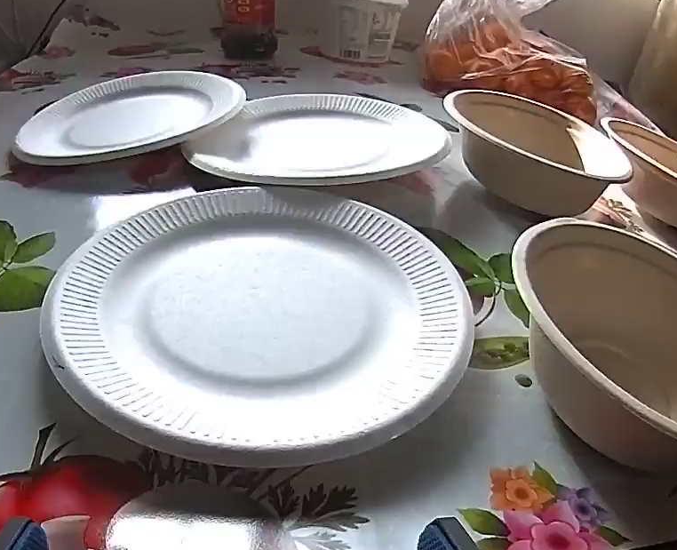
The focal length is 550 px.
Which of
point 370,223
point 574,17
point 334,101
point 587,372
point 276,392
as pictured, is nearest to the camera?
point 587,372

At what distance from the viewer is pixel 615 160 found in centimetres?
34.1

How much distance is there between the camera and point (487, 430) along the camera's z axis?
7.52 inches

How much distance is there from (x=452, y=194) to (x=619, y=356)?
0.507 feet

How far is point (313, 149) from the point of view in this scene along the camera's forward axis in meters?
0.367

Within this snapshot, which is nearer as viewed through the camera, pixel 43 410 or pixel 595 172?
pixel 43 410

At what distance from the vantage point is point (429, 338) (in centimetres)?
21.4

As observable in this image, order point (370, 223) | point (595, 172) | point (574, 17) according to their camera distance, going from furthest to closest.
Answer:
point (574, 17)
point (595, 172)
point (370, 223)

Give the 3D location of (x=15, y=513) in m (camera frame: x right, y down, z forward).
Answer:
(-0.098, 0.071, 0.134)

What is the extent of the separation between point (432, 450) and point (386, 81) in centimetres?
47.8

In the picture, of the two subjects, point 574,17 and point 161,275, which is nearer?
point 161,275

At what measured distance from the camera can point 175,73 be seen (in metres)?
0.447

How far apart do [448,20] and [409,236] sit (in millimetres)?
413

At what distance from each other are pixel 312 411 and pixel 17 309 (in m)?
0.142

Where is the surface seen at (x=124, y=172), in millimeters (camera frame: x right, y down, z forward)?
(-132, -69, 327)

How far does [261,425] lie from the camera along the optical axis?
0.170 meters

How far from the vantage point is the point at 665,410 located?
214mm

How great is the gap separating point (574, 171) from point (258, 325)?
0.200 m

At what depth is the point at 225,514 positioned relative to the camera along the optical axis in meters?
0.148

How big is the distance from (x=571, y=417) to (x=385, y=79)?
482 millimetres

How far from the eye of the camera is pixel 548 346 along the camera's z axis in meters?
0.174

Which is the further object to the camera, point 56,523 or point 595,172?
point 595,172

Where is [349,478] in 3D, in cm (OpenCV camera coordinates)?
(0.5, 6.4, 16.6)
